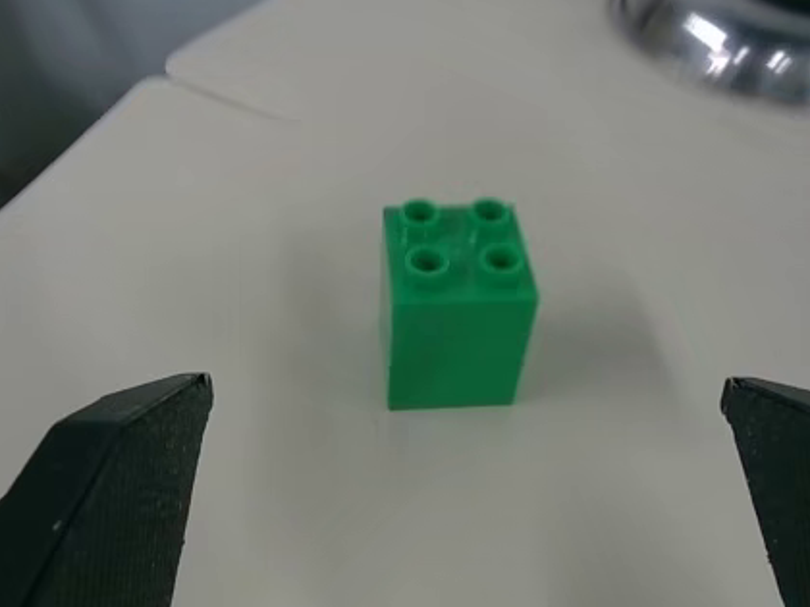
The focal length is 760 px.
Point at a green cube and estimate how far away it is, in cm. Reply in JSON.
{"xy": [458, 301], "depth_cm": 16.0}
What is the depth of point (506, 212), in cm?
17.5
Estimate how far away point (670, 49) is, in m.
0.302
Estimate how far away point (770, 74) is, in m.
0.292
